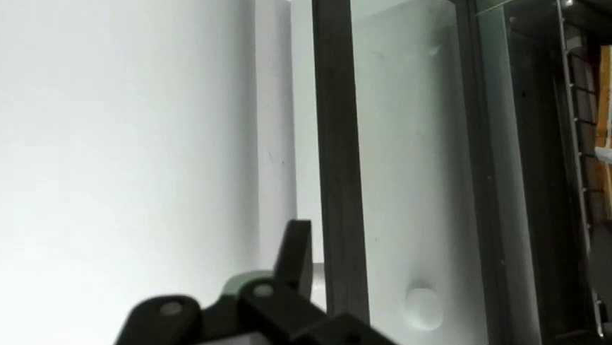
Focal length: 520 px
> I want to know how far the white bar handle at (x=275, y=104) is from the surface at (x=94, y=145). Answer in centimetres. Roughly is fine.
9cm
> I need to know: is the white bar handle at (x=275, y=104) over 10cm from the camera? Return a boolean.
True
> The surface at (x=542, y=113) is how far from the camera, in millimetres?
378mm
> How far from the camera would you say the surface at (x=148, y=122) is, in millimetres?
263mm
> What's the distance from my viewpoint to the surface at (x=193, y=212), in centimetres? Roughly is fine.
26cm
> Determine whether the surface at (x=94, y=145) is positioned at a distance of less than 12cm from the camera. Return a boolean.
False
